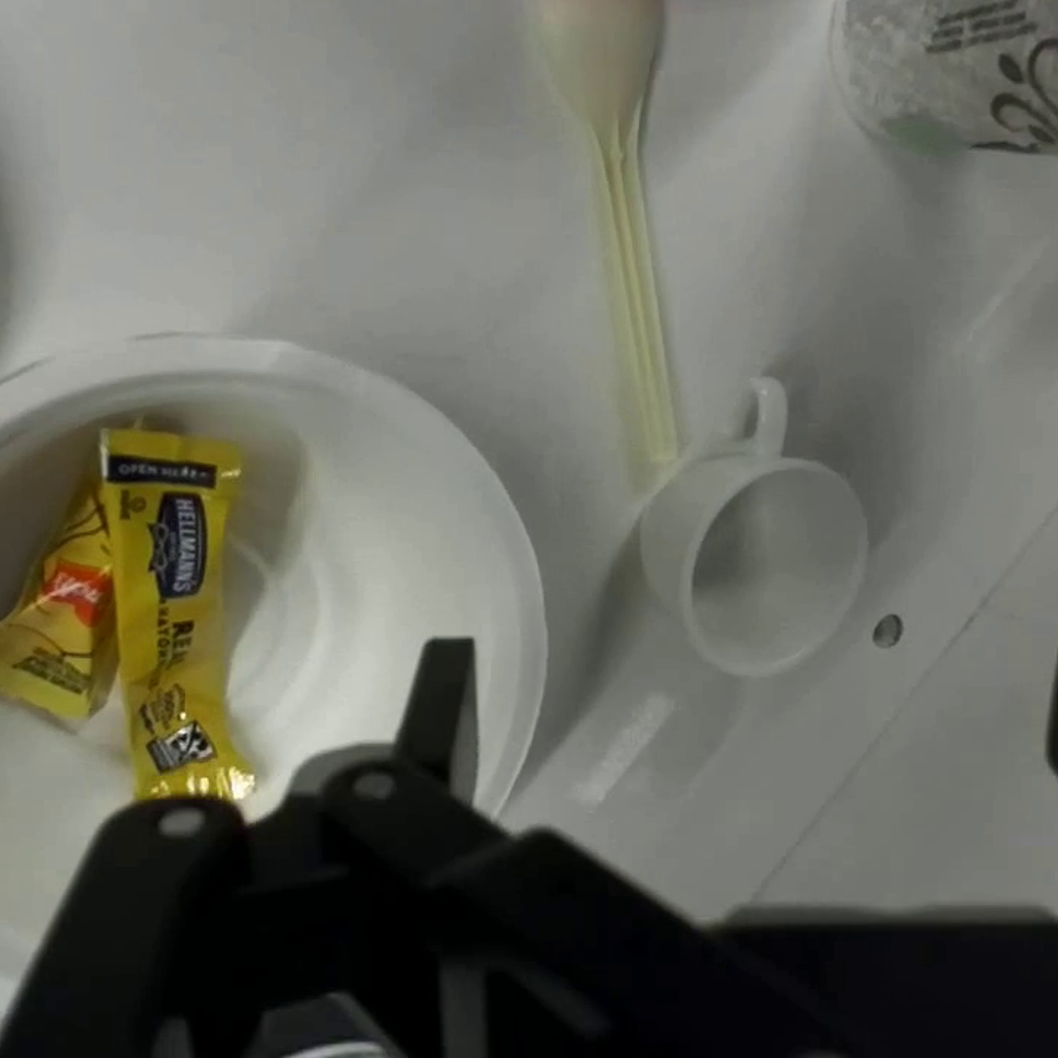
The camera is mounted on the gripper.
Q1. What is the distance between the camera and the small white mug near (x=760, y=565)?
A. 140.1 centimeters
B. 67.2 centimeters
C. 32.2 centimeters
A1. C.

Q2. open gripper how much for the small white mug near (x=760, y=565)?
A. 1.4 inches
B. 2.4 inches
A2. B.

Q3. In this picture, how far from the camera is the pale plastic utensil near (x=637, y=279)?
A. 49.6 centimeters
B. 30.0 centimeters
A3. B.

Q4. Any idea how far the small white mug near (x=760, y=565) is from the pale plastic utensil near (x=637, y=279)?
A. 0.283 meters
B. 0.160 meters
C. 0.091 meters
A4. C.

